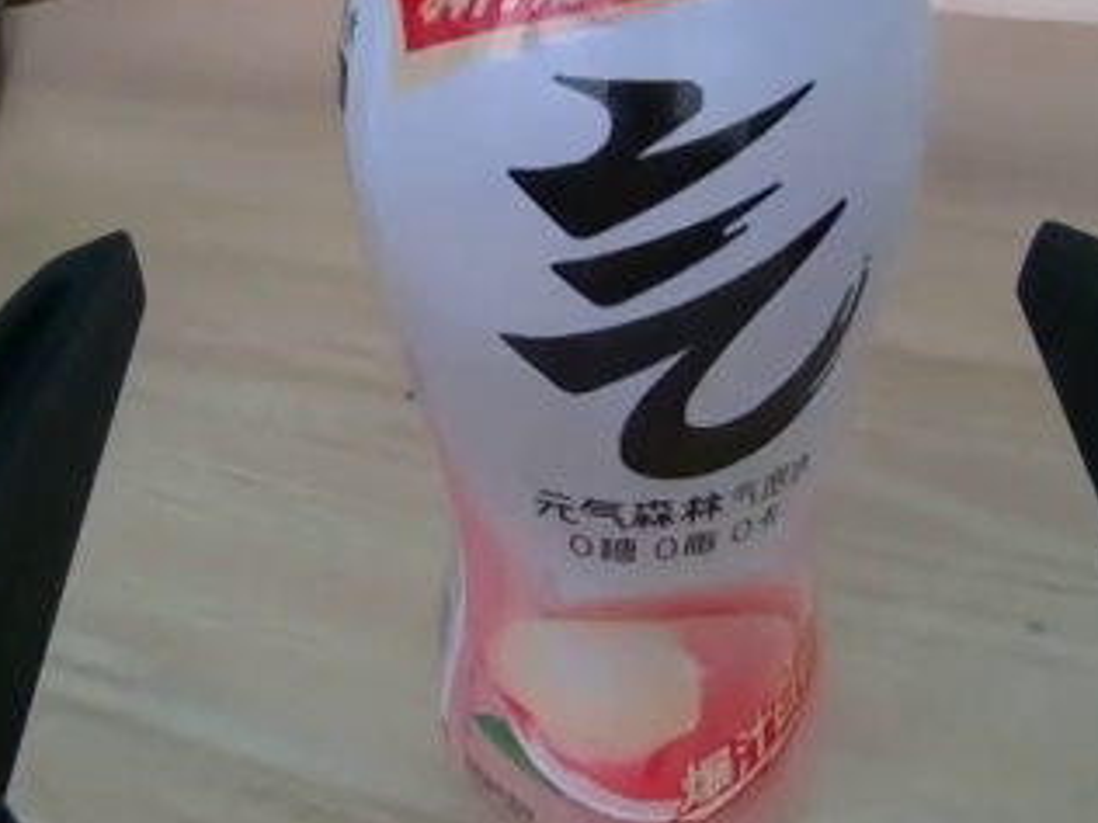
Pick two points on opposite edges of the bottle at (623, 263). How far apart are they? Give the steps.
Actual size ≈ 5.3 cm
Opposite edges: (380, 263), (887, 263)
Apparent size = 887 - 380 = 507 px
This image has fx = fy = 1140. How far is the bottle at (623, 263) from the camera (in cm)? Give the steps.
Depth = focal length · actual size / apparent size = 1140 · 5.3 / 507 = 11.9 cm
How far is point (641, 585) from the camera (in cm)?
14.1
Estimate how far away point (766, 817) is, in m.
0.18
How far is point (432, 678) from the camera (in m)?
0.23
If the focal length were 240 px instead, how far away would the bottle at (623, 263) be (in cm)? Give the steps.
Depth = focal length · actual size / apparent size = 240 · 5.3 / 507 = 2.5 cm
